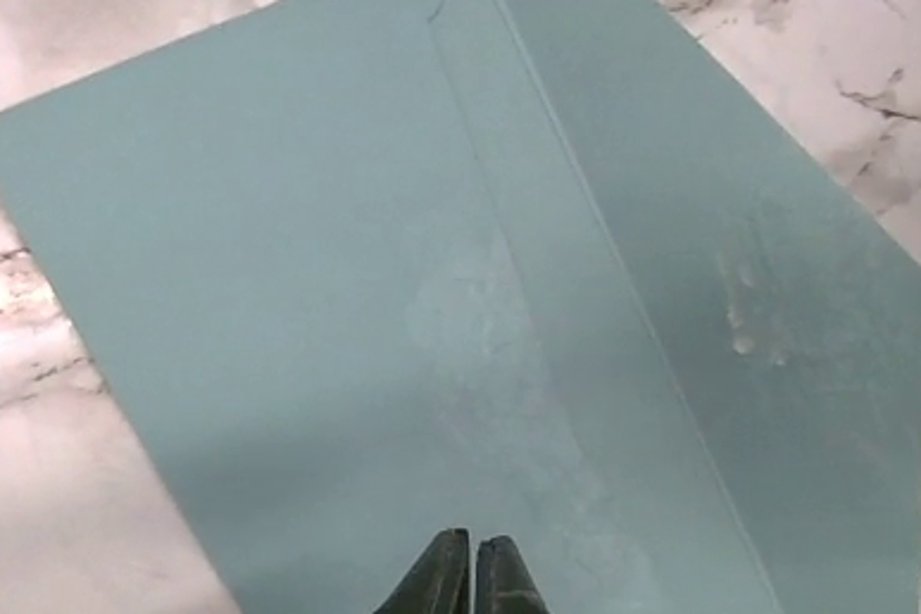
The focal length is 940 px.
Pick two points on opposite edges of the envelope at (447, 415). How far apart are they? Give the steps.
True size ≈ 17.2 cm
Endpoints: (208, 554), (840, 188)
Apparent size = √((840 − 208)² + (554 − 188)²) = 730 px
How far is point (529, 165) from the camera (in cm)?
20.6
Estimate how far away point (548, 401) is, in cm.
21.1
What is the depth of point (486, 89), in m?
0.203
